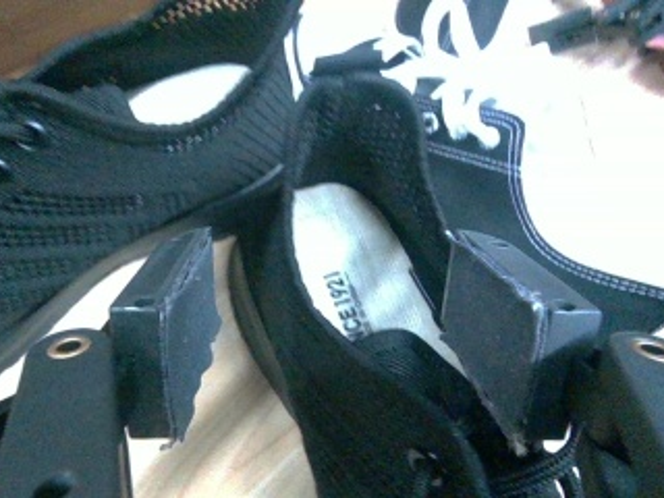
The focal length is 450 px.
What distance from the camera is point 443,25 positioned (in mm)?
240

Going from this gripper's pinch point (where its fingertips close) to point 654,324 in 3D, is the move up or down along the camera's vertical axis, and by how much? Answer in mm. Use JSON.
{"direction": "down", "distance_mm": 22}

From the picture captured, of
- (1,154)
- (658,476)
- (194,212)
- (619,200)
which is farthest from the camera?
(619,200)

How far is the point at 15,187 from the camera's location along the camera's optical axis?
0.128m

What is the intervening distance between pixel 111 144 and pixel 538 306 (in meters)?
0.124

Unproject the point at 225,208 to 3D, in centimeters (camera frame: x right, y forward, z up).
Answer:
(-4.4, 18.0, 1.6)

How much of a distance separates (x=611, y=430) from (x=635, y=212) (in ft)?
0.611

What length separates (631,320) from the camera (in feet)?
0.622

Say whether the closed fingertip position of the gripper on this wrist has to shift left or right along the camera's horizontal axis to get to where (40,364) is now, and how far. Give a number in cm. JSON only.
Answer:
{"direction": "left", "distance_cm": 4.1}

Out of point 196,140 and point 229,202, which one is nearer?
point 196,140

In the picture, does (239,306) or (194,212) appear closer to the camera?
(194,212)

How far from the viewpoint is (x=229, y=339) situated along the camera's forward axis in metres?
0.213

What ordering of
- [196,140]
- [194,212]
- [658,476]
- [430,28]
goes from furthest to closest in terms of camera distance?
[430,28] → [194,212] → [196,140] → [658,476]

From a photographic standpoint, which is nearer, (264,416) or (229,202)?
(229,202)

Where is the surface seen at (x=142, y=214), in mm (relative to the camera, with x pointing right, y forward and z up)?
(-71, 161, 13)

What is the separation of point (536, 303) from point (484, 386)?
0.078ft

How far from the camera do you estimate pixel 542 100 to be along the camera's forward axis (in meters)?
0.213

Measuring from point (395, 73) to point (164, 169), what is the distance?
0.142 m

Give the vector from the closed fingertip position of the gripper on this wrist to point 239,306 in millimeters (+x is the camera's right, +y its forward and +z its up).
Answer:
(-43, 94, -19)

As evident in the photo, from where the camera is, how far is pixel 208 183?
168mm

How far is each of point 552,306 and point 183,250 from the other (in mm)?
70

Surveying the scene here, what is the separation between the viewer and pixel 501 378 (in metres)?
0.087

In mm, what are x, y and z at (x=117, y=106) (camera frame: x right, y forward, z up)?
(-75, 151, 50)

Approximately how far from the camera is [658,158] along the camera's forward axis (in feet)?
1.053

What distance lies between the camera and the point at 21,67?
0.844ft

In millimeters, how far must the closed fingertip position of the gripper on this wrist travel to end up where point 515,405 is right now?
50

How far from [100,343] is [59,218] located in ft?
0.318
